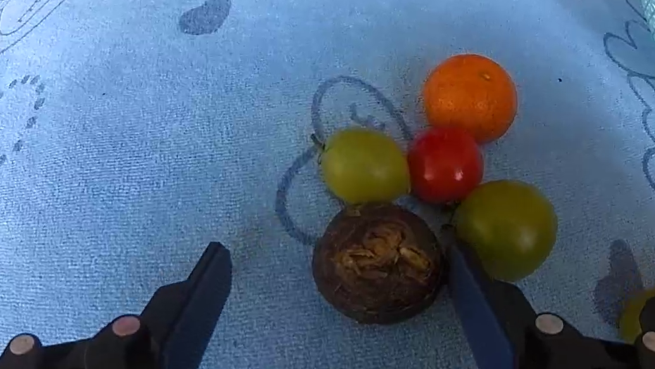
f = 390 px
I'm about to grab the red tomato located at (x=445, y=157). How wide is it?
2.7 centimetres

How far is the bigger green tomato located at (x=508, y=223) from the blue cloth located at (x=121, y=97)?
17.5 centimetres

